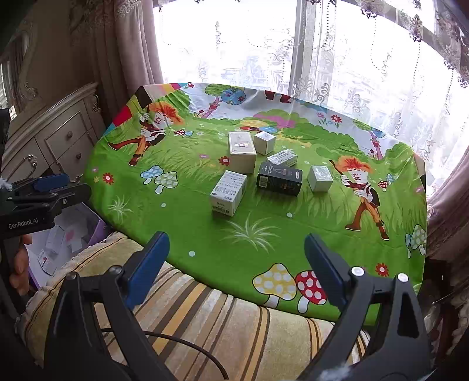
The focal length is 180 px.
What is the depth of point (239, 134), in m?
0.404
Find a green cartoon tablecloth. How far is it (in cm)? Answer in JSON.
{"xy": [188, 229], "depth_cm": 28.5}
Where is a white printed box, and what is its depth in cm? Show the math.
Pixel: (229, 193)
Edges: (219, 212), (235, 172)
Apparent size = sqrt((235 - 219)**2 + (212 - 172)**2) = 43 px
Actual size ~ 7.6 cm
Depth = focal length * actual size / apparent size = 180 * 7.6 / 43 = 31.8 cm
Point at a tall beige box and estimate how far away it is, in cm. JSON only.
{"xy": [242, 151], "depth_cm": 35.3}
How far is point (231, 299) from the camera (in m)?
0.192
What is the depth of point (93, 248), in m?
0.200
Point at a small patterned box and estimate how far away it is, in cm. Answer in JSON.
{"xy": [281, 158], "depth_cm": 38.5}
